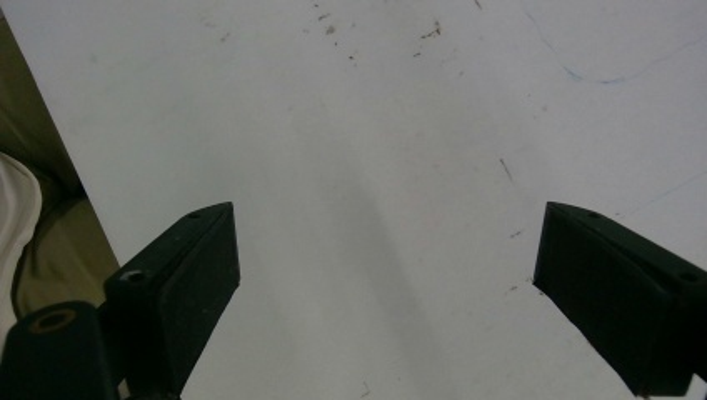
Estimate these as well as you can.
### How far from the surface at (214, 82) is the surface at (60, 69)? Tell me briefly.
Looks like 10.3 cm.

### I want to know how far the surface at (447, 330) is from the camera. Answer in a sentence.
The surface at (447, 330) sits about 21.4 cm away.

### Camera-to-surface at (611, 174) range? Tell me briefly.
Somewhere near 21.8 cm.

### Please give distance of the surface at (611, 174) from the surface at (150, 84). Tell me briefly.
Roughly 29.3 cm.

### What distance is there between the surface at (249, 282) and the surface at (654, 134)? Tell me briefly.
Close to 26.3 cm.

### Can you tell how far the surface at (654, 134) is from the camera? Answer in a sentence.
I'd say 21.9 cm.

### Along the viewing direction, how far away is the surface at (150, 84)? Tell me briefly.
Approximately 23.2 cm.

